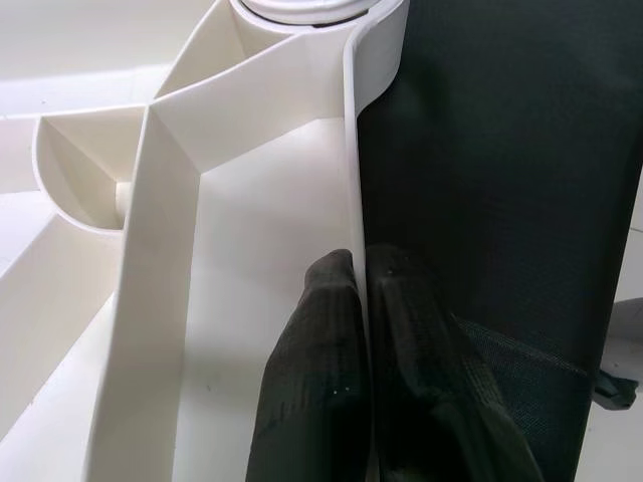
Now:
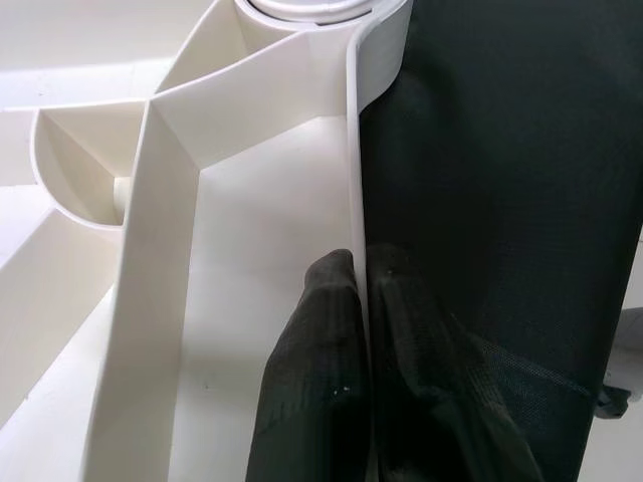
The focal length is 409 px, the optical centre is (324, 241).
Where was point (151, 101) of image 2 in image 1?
[150, 107]
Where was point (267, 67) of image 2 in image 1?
[265, 69]
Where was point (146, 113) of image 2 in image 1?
[145, 119]
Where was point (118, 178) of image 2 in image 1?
[119, 183]
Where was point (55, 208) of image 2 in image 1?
[57, 213]
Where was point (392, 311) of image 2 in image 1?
on the gripper
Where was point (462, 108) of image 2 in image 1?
[461, 107]
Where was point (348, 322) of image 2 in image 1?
on the gripper
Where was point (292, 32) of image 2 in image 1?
[290, 35]
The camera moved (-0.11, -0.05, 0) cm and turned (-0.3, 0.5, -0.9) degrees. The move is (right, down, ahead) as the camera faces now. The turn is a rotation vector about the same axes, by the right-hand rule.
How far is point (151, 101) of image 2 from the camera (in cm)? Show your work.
Match in image 1: (150, 107)
Lens distortion: small
Without the rotation = (150, 107) rotated by (0.3, -0.5, 0.9) degrees = (148, 101)
Disparity in x = 148 − 151 = -3 px, too small to triangulate
Depth by eye ≈ 14.2 cm
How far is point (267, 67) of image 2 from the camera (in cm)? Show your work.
Match in image 1: (265, 69)
Lens distortion: small
Without the rotation = (265, 69) rotated by (0.3, -0.5, 0.9) degrees = (264, 65)
Disparity in x = 264 − 267 = -3 px, too small to triangulate
Depth by eye ≈ 14.3 cm
